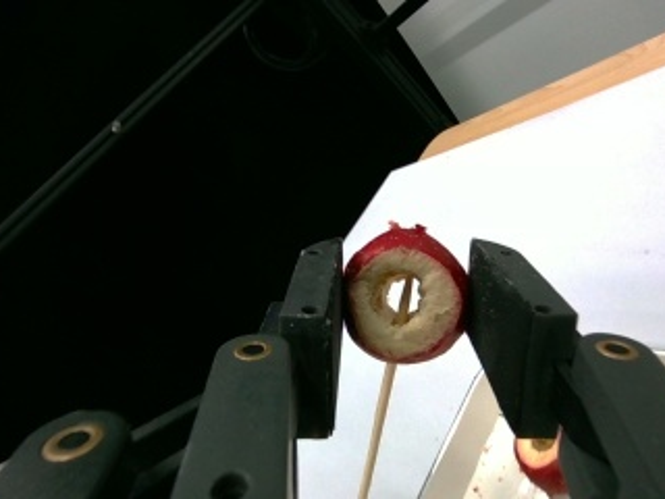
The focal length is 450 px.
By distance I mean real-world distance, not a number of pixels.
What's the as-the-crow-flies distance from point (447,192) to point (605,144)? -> About 16.3 cm apart.
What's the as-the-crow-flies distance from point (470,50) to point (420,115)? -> About 36.1 cm apart.
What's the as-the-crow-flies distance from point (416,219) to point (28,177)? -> About 99.1 cm apart.
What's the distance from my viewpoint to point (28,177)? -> Looks like 106.6 cm.
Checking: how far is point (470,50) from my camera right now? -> About 162.1 cm.
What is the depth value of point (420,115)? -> 151.5 cm or so.
